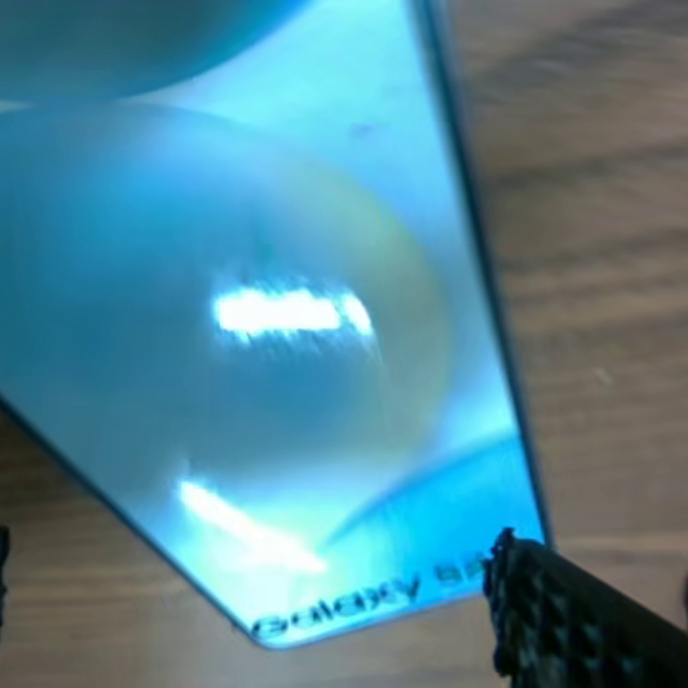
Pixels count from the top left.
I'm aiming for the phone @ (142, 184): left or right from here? left
